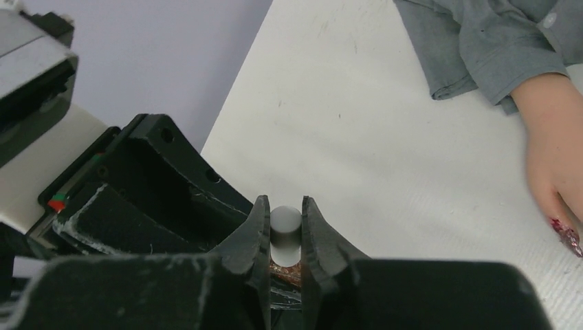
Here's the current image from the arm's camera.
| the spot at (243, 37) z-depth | 67 centimetres |
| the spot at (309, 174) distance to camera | 48 centimetres |
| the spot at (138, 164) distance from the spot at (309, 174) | 35 centimetres |
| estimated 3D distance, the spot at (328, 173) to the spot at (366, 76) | 16 centimetres |
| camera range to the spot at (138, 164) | 14 centimetres |
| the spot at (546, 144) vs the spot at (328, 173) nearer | The spot at (546, 144) |
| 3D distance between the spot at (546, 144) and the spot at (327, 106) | 29 centimetres |
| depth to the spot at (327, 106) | 49 centimetres |
